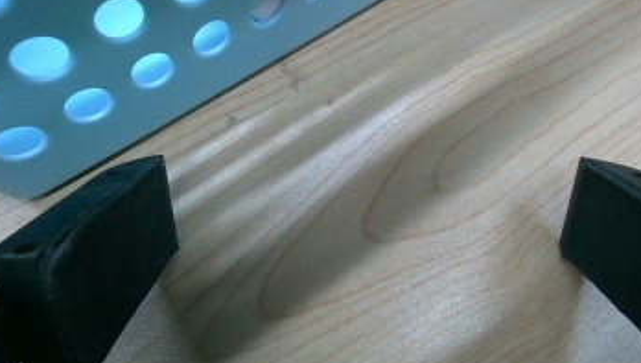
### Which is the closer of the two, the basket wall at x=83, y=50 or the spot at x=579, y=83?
It looks like the basket wall at x=83, y=50 is nearer.

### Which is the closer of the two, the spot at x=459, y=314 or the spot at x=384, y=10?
It looks like the spot at x=459, y=314 is nearer.

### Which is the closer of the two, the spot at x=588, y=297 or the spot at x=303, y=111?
It looks like the spot at x=588, y=297 is nearer.

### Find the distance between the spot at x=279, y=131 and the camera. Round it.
Its depth is about 11 centimetres.

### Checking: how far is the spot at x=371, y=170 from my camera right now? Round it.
It's about 11 centimetres away.

